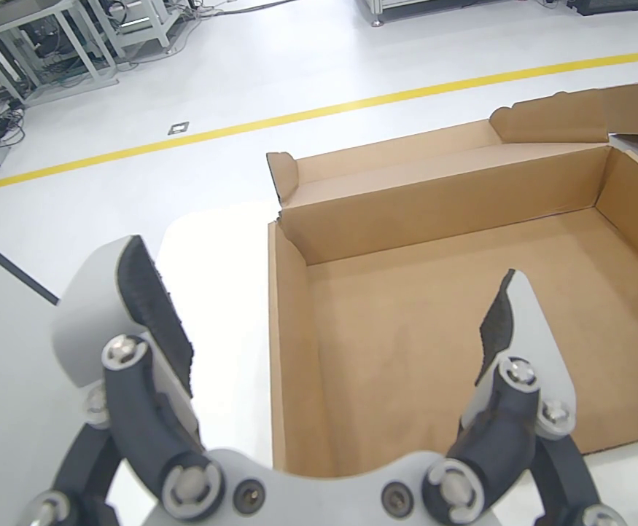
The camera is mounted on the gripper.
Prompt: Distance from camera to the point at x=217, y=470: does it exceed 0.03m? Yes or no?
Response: Yes

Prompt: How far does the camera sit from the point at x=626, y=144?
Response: Estimated at 38.3cm.

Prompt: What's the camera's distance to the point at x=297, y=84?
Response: That's 232.1cm.

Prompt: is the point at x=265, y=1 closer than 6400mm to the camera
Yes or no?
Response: Yes

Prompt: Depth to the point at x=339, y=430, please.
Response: Its depth is about 25.3cm.

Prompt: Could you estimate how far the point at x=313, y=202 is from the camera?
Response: 32.6cm from the camera.

